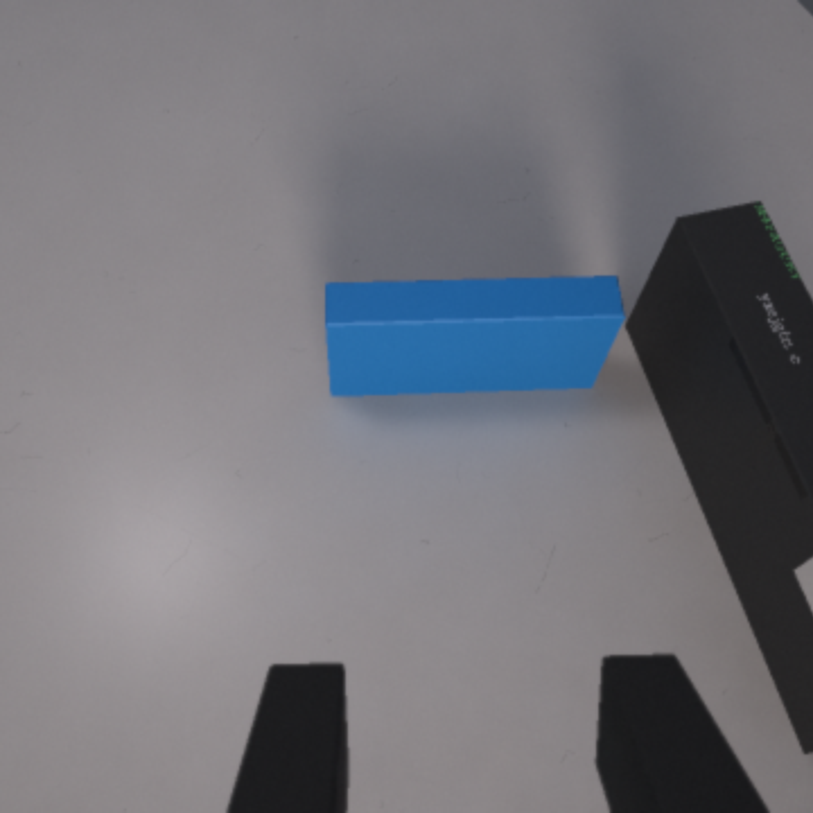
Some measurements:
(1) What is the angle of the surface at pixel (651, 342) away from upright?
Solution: 0°
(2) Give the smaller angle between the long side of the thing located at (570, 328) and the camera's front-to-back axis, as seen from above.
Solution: 82°
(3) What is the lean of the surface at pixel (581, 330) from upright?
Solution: 0°
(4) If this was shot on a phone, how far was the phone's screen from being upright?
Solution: 64°
